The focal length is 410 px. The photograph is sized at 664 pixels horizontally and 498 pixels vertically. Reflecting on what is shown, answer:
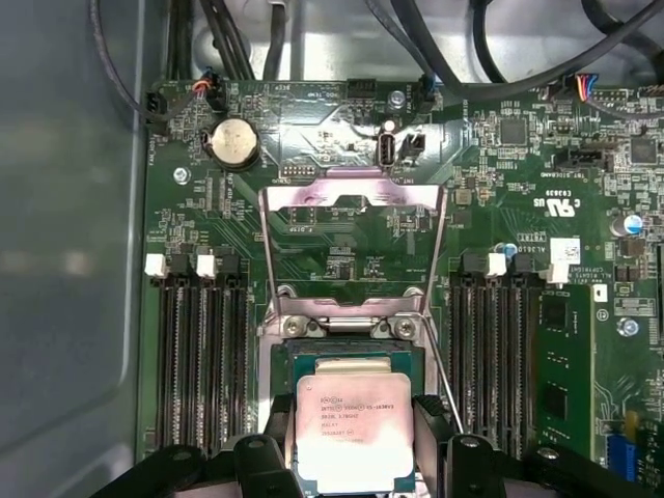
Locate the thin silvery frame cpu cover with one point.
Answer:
(353,196)

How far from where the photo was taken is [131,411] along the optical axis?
0.173 meters

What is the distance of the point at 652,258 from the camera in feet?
0.584

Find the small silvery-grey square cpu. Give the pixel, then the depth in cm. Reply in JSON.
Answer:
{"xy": [353, 416], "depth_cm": 15.3}

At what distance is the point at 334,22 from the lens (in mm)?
199

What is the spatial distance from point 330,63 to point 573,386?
173mm

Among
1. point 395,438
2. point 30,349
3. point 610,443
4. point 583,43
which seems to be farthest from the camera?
point 583,43

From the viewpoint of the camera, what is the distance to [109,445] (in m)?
0.160

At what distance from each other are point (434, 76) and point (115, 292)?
0.496 feet

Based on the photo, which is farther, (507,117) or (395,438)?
(507,117)

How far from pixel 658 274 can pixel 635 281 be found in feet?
0.035

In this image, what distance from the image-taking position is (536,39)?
198mm

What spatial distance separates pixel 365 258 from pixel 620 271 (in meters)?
0.111

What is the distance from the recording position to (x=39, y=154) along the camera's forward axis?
12.0 cm

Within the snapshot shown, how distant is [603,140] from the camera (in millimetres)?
181

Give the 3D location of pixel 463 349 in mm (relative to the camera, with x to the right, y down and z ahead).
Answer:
(57, 41, 175)

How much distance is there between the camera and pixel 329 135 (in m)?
0.182

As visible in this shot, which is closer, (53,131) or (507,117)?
(53,131)

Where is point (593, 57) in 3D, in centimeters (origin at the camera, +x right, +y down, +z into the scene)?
(11.1, -8.2, 17.1)
